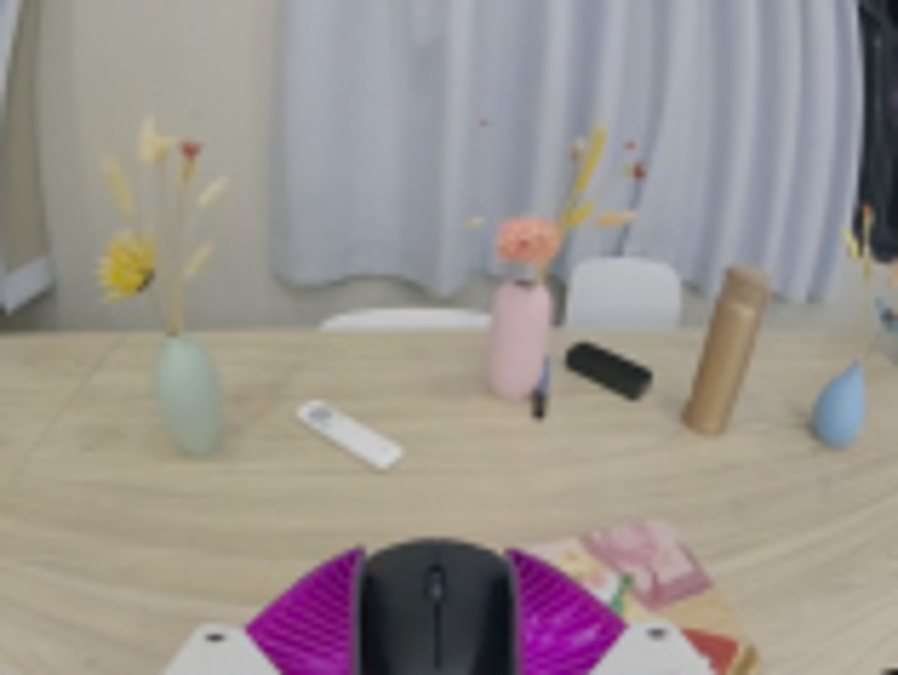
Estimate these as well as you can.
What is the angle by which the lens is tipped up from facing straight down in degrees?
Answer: 64
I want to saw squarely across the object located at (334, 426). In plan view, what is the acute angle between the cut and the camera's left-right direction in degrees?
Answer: 54
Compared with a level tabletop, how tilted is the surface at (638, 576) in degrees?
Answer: 0
